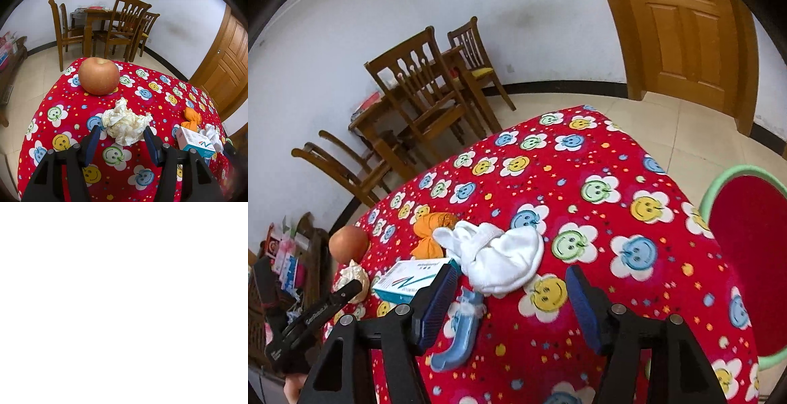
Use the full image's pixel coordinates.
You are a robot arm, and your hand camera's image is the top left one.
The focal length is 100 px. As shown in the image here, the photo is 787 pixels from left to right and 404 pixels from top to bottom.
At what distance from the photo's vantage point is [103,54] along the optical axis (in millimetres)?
1384

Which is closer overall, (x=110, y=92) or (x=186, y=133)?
(x=186, y=133)

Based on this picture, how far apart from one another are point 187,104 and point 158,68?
1.508m

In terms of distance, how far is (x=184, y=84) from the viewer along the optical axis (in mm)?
275

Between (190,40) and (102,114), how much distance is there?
1.740 meters

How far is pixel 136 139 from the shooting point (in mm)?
112

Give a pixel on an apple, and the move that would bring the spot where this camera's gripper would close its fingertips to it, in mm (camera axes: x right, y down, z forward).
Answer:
(99, 76), offset (-36, -75, 9)

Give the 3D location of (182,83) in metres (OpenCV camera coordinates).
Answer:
(0.202, -0.066, 0.274)

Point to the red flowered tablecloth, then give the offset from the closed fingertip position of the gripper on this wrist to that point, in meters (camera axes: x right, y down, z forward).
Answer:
(65,96), offset (-0.105, -0.046, 0.021)

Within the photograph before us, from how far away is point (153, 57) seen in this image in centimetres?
177.8

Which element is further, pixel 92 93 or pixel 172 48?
pixel 172 48

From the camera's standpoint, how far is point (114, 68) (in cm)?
15.5

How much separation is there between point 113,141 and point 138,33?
134.3 cm

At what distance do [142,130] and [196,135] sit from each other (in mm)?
118

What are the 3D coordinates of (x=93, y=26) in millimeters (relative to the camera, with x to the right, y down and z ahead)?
(-619, -1617, 1492)

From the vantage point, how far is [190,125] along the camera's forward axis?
154 millimetres

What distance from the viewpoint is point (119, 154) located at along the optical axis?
0.115m

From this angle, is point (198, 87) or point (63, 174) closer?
point (63, 174)

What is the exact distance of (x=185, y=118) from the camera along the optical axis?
0.184 metres

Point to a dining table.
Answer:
[99,15]

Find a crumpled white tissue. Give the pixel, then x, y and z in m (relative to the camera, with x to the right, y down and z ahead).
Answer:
(125, 124), at (0.003, 0.024, 0.105)
